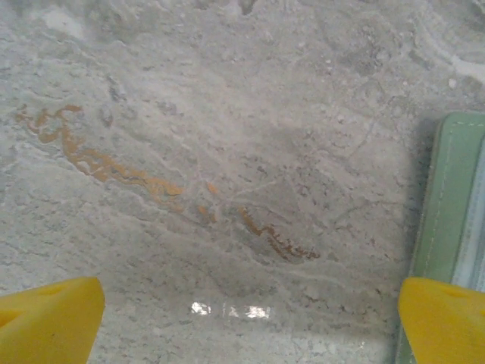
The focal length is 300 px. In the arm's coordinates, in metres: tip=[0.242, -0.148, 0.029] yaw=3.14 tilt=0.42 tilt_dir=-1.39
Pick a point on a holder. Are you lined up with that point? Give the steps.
Holder: at (455, 198)
Where the gripper would land: (253, 277)
Error right in the picture: about 0.063 m
Error up in the picture: about 0.030 m
Picture right, in the arm's axes = (cos(yaw), sin(yaw)) = (cos(3.14), sin(3.14)) = (-1.000, 0.002)
Picture up, in the arm's axes = (-sin(yaw), cos(yaw)) = (-0.002, -1.000)
Move = error right * picture right + error up * picture up = 0.063 * (-1.000, 0.002) + 0.030 * (-0.002, -1.000) = (-0.063, -0.030) m
New position = tip + move = (0.242, -0.148) + (-0.063, -0.030) = (0.179, -0.178) m
Length of the move = sqrt((-0.063)^2 + (-0.030)^2) = 0.070 m
Lined up (within 0.02 m)? 0.070 >= 0.02, so no
